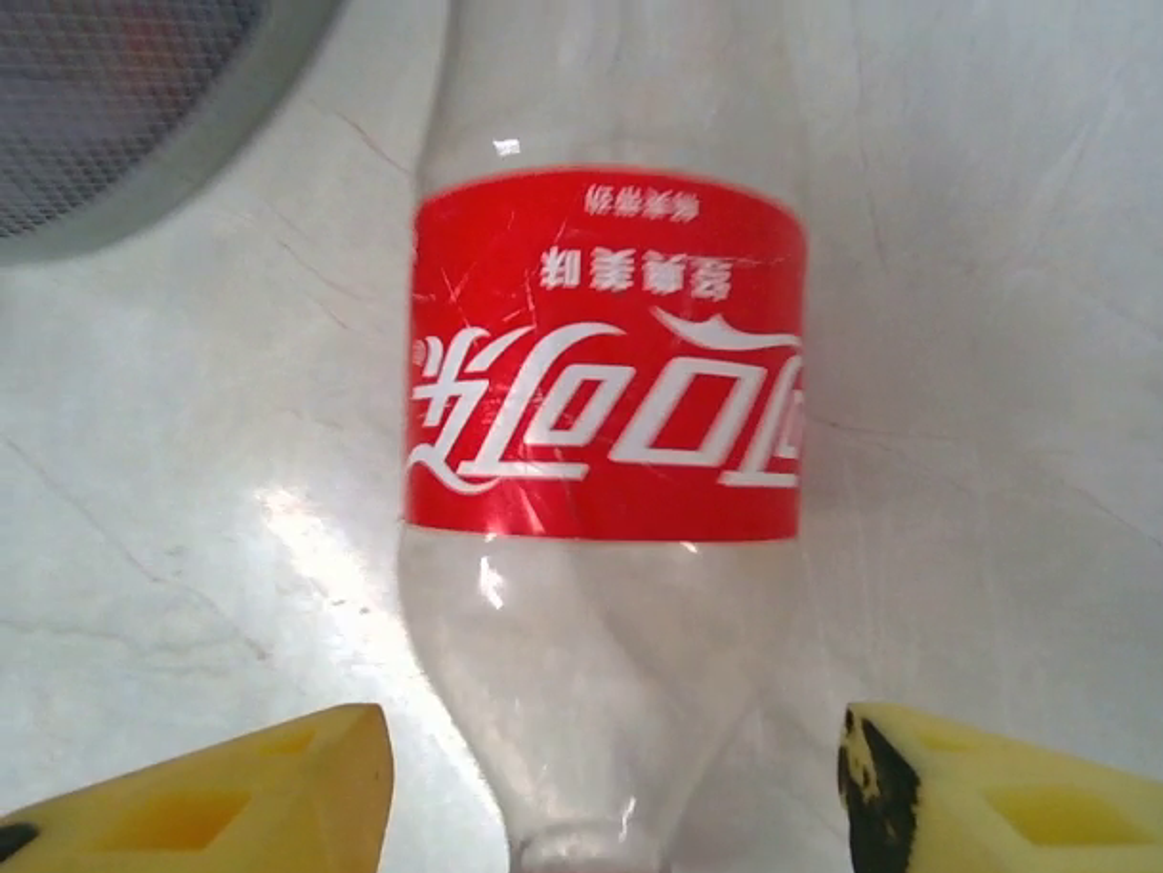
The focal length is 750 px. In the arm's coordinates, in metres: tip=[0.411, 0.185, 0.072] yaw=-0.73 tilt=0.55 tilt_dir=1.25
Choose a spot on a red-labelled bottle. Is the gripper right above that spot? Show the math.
Red-labelled bottle: pixel (600, 562)
Where the gripper would land: (614, 743)
Error right in the image ~ -0.002 m
Error up in the image ~ 0.023 m
Image right, in the arm's axes = (cos(yaw), sin(yaw)) = (cos(-0.73), sin(-0.73)) = (0.745, -0.667)
Image up, in the arm's axes = (-sin(yaw), cos(yaw)) = (0.667, 0.745)
Move = error right * image right + error up * image up = -0.002 * (0.745, -0.667) + 0.023 * (0.667, 0.745) = (0.014, 0.018) m
New position = tip + move = (0.411, 0.185) + (0.014, 0.018) = (0.425, 0.203) m
Distance to move = sqrt(0.014**2 + 0.018**2) = 0.023 m
Lined up (within 0.02 m)? 0.023 >= 0.02, so no
